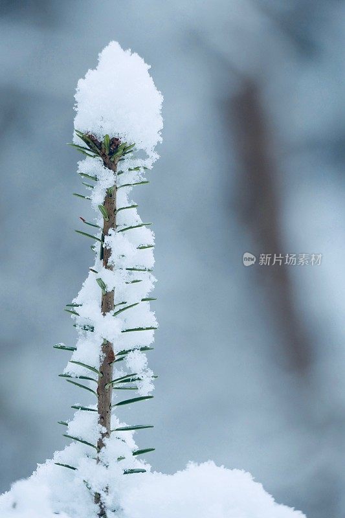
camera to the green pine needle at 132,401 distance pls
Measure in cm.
29.9cm

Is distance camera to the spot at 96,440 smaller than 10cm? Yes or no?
no

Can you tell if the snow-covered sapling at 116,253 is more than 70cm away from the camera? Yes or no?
no

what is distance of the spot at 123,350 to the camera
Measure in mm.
308mm

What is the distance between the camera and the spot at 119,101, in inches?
12.0in

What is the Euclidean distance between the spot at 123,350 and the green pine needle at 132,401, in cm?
2.2cm

